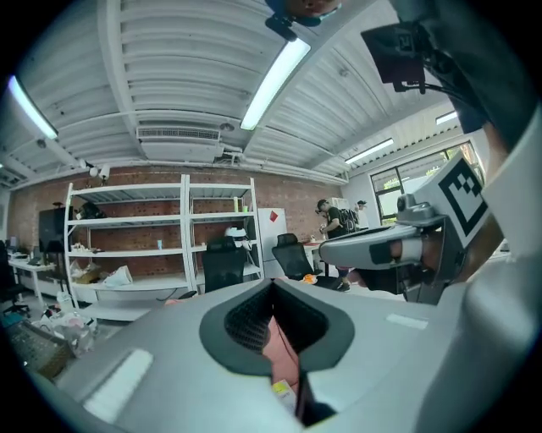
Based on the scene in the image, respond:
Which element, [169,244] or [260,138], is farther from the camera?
[260,138]

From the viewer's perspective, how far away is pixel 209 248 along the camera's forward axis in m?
1.378

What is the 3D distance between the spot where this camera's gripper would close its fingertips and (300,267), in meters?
1.782

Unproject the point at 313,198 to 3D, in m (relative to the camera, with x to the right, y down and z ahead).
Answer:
(1.323, -0.522, 3.683)

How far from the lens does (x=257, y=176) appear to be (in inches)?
114.29

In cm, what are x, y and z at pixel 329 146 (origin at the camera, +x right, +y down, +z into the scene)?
(143.8, -164.9, 266.7)

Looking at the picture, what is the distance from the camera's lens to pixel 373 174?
353.4cm

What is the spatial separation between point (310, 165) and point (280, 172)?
1.052 meters

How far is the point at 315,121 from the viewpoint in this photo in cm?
189.1

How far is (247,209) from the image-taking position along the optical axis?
1.999 meters

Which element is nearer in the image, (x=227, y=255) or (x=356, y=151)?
(x=227, y=255)

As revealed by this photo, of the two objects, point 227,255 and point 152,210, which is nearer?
point 227,255

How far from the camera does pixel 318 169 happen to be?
12.746 feet

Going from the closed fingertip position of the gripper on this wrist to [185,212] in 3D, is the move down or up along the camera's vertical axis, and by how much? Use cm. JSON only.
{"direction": "up", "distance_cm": 9.2}

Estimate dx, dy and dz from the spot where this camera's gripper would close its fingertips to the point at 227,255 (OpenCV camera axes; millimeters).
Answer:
(-481, 400, 1258)

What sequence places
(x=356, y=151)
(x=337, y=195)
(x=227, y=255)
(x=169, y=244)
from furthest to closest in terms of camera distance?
1. (x=337, y=195)
2. (x=356, y=151)
3. (x=169, y=244)
4. (x=227, y=255)

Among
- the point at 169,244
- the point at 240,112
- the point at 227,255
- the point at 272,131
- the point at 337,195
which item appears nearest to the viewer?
the point at 227,255

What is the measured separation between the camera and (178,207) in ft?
6.571

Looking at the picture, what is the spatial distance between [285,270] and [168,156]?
2717 mm

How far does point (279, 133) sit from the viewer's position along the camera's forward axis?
6.946ft

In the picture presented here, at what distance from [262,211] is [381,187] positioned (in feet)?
13.572

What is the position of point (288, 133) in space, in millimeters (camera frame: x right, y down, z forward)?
(362, -1586, 2189)

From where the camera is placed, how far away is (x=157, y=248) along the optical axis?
172.5cm

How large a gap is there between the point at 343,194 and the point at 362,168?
116.6cm

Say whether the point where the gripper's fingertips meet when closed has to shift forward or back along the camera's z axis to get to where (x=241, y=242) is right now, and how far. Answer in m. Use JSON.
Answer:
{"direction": "forward", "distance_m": 1.661}

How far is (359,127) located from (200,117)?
2.903m

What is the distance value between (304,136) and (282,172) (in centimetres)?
96.6
